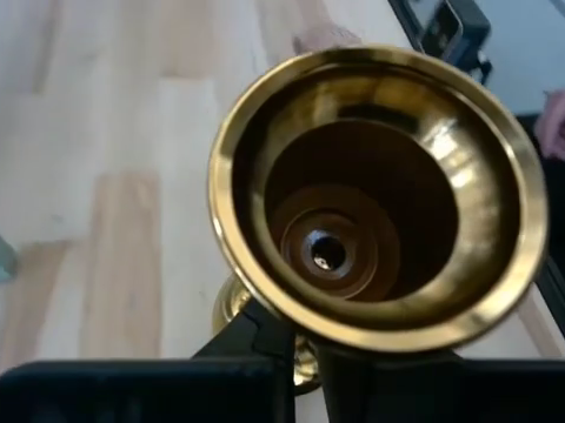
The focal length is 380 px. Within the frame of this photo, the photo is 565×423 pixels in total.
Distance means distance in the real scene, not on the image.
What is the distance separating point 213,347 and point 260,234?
0.072ft

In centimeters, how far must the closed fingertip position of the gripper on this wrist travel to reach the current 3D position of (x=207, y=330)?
12.0

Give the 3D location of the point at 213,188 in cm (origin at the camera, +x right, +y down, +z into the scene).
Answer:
(-1.2, -0.4, 6.6)

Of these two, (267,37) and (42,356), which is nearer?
(42,356)

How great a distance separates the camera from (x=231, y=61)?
32.5cm

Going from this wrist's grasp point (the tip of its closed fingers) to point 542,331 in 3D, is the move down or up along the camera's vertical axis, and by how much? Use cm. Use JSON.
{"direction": "down", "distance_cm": 5.2}

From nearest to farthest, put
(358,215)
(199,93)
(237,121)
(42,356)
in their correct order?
(237,121), (358,215), (42,356), (199,93)

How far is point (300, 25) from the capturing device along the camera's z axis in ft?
1.18

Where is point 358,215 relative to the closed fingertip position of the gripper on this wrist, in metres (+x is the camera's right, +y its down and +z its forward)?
(0.015, -0.019, -0.002)

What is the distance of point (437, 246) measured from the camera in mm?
89

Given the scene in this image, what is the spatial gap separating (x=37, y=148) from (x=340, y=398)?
0.27 meters

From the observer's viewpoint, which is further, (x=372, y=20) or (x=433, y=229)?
(x=372, y=20)

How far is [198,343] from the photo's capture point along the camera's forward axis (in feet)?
0.68

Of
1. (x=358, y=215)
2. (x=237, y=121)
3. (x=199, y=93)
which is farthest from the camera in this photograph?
(x=199, y=93)

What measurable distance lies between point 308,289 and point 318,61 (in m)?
0.05

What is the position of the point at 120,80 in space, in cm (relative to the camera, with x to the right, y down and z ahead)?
(-13.0, -10.5, 30.0)

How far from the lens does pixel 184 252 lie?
23.2 centimetres

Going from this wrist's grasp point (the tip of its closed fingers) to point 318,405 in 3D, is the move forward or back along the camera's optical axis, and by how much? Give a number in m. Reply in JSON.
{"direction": "forward", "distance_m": 0.088}

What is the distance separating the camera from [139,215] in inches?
9.51

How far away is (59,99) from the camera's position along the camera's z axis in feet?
0.93

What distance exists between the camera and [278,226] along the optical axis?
101mm

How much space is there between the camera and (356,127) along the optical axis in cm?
9.4

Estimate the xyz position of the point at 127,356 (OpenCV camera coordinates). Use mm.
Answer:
(-83, 78, 199)

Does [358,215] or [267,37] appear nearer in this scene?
[358,215]

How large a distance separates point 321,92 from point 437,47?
29.6 centimetres

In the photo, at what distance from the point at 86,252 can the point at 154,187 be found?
0.195ft

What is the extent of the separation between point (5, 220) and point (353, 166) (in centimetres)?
23.1
